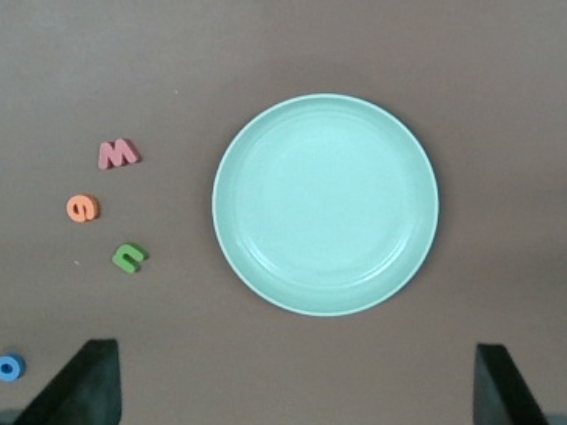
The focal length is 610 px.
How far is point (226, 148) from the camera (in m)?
0.551
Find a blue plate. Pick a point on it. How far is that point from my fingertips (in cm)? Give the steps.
Where the fingertips would meet: at (302, 357), depth ≈ 16.4 cm
Blue plate: at (326, 190), depth ≈ 54.8 cm
Ahead = object depth - fingertip depth = 54.8 - 16.4 = 38.4 cm
Right of the fingertips ≈ -0.3 cm
Down from the fingertips ≈ -1.2 cm
Distance = sqrt(ahead^2 + right^2 + down^2) = sqrt(38.4^2 + (-0.3)^2 + (-1.2)^2) = 38.4 cm
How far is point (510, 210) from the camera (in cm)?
55.0
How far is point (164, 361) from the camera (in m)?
0.575
